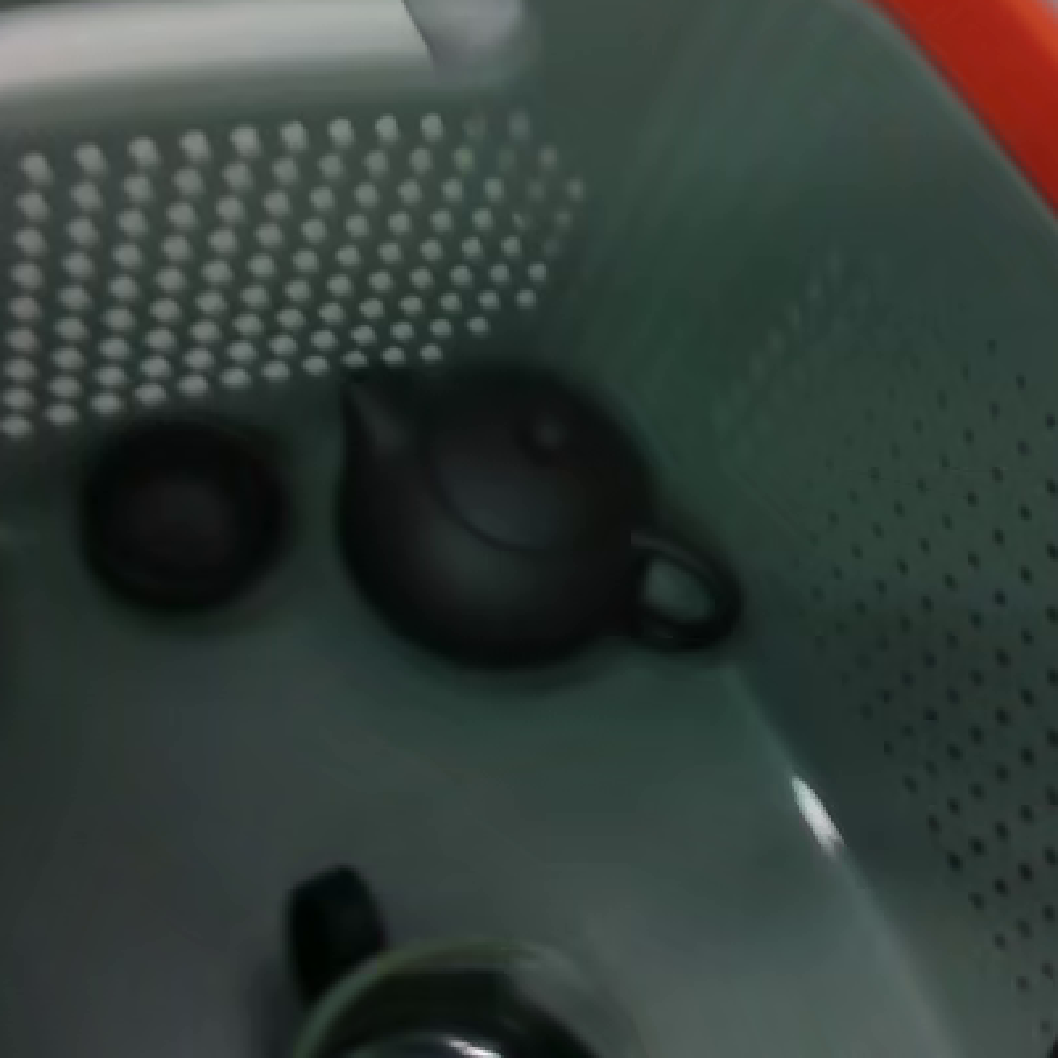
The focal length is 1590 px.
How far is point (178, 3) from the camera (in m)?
0.290
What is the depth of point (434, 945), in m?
0.340
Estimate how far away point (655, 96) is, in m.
0.369
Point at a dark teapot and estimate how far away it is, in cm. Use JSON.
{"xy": [499, 531], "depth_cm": 37.2}
